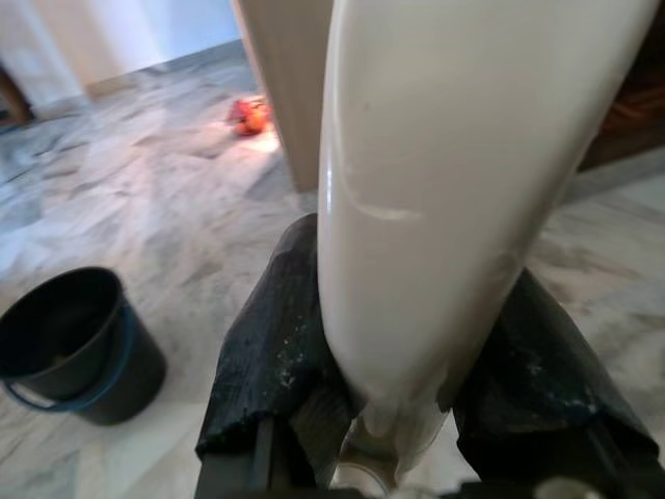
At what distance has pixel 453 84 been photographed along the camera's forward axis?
0.061 metres

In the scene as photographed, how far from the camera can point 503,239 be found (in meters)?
0.073

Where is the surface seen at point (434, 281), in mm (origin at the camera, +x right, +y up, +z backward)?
(19, -7, -77)

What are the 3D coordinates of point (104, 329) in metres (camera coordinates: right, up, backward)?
(-0.456, -0.175, -0.836)

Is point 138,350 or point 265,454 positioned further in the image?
point 138,350

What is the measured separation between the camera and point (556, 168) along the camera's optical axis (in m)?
0.069

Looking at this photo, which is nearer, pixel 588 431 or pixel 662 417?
pixel 588 431

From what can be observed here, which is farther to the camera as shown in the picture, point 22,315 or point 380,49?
point 22,315

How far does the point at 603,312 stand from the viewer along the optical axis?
0.923 m

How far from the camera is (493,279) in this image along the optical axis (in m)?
0.077

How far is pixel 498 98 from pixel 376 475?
7.6 cm

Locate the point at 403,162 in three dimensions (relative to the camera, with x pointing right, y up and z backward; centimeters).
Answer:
(1.2, 1.3, -6.8)

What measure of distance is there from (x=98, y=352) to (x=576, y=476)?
3.073 feet

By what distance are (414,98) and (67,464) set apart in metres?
1.163

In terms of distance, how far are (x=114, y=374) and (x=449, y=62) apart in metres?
0.975

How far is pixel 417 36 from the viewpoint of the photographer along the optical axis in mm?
60

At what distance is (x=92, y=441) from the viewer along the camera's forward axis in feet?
3.100

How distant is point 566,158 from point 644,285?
1116 mm

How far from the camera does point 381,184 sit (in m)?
0.072

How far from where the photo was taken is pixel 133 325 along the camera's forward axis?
885 mm
